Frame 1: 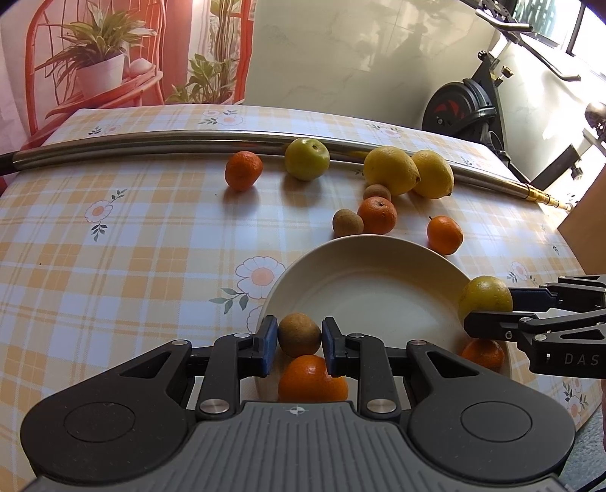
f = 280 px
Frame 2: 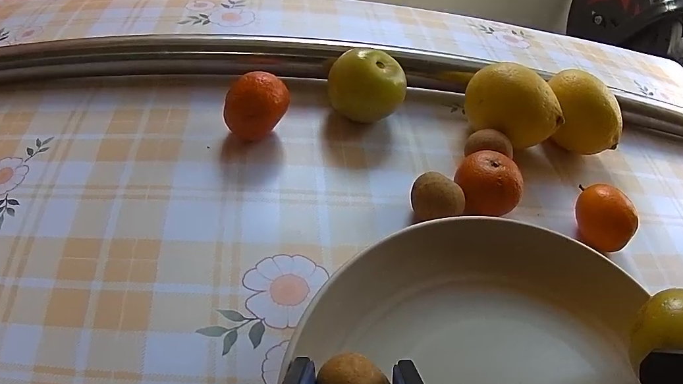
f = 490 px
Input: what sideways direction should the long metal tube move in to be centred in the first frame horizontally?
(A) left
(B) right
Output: (B)
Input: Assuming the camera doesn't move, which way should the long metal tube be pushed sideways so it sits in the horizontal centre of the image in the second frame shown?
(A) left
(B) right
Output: (B)
